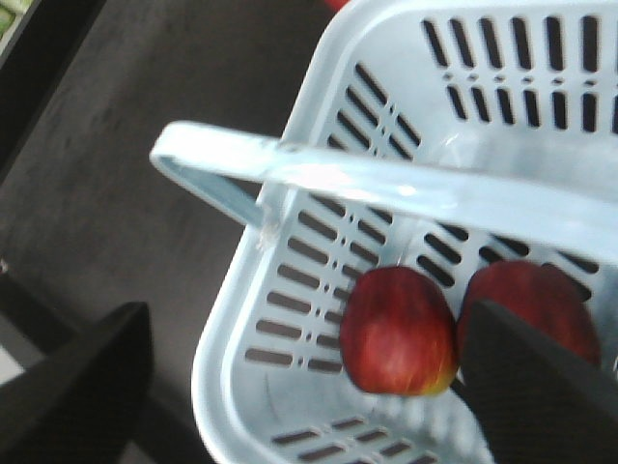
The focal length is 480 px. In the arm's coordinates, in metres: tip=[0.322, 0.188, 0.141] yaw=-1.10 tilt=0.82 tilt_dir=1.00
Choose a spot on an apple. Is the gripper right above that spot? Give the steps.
Apple: at (398, 323)
Spot straight below the gripper: (473, 364)
Gap right in the image ≈ -0.027 m
Gap up in the image ≈ 0.020 m
Image right, in the arm's axes = (cos(yaw), sin(yaw)) = (cos(-1.10), sin(-1.10)) = (0.454, -0.891)
Image up, in the arm's axes = (-sin(yaw), cos(yaw)) = (0.891, 0.454)
Move = gap right * image right + gap up * image up = -0.027 * (0.454, -0.891) + 0.020 * (0.891, 0.454) = (0.006, 0.033) m
New position = tip + move = (0.322, 0.188) + (0.006, 0.033) = (0.328, 0.221) m
Length of the move = sqrt(0.006^2 + 0.033^2) = 0.034 m
Lined up (within 0.02 m)? 0.034 >= 0.02, so no
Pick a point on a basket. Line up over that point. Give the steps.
Basket: at (470, 113)
Spot straight below the gripper: (473, 364)
Gap right in the image ≈ 0.021 m
Gap up in the image ≈ 0.167 m
Image right, in the arm's axes = (cos(yaw), sin(yaw)) = (cos(-1.10), sin(-1.10)) = (0.454, -0.891)
Image up, in the arm's axes = (-sin(yaw), cos(yaw)) = (0.891, 0.454)
Move = gap right * image right + gap up * image up = 0.021 * (0.454, -0.891) + 0.167 * (0.891, 0.454) = (0.158, 0.057) m
New position = tip + move = (0.322, 0.188) + (0.158, 0.057) = (0.480, 0.245) m
Length of the move = sqrt(0.158^2 + 0.057^2) = 0.168 m
Lined up already (within 0.02 m)? 0.168 >= 0.02, so no
